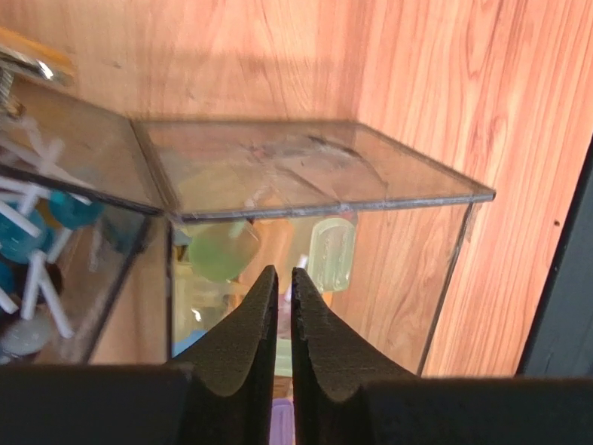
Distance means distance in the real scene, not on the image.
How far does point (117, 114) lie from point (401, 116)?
10.0 cm

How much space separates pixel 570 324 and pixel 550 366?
0.103 feet

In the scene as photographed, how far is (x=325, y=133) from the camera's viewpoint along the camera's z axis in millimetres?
163

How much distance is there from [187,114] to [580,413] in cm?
13.9

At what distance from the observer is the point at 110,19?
133 mm

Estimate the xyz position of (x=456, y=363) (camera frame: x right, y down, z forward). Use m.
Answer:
(0.085, 0.075, 0.261)

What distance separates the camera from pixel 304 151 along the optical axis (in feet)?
0.495

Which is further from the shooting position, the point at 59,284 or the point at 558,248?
the point at 558,248

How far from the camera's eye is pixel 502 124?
0.658 ft

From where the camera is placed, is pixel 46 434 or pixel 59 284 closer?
pixel 46 434

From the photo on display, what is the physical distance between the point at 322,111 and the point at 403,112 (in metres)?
0.033

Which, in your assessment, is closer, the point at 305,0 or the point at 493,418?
the point at 493,418

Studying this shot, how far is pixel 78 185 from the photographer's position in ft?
0.319

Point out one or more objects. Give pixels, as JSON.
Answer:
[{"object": "clear lid", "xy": [307, 170]}]

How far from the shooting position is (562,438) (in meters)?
0.031

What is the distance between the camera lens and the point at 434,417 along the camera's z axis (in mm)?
32

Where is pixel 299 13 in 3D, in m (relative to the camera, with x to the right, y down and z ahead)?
(0.001, -0.065, 0.151)

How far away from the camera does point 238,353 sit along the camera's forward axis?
0.283ft
